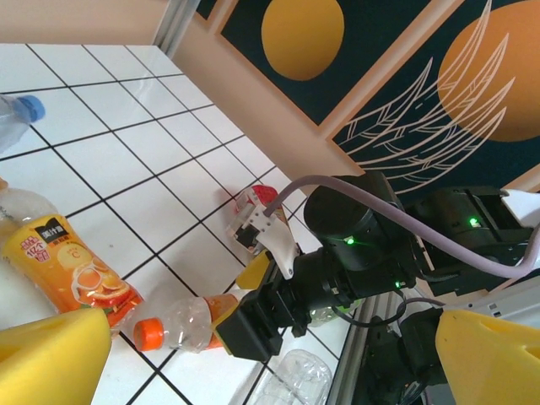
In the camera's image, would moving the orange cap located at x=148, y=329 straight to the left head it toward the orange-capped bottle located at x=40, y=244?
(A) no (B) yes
B
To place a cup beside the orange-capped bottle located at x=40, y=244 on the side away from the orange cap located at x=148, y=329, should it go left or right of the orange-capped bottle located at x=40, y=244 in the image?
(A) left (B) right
A
